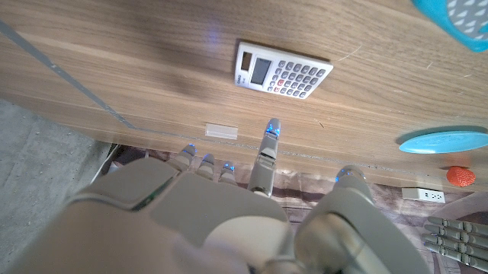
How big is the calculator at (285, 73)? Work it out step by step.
Real span: about 8.3 cm
Opposite edges: (236, 62), (320, 82)
Span in pixels = sqrt((320 - 236)^2 + (82 - 62)^2) = 86 px
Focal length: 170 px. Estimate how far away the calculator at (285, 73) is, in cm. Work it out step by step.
Distance from the camera = focal length * real span / span in pixels = 170 * 8.3 / 86 = 16.4 cm
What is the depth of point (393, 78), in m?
0.16
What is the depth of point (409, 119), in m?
0.23
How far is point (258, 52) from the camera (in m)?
0.14
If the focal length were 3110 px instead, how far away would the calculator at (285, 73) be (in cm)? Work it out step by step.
Distance from the camera = focal length * real span / span in pixels = 3110 * 8.3 / 86 = 300.2 cm
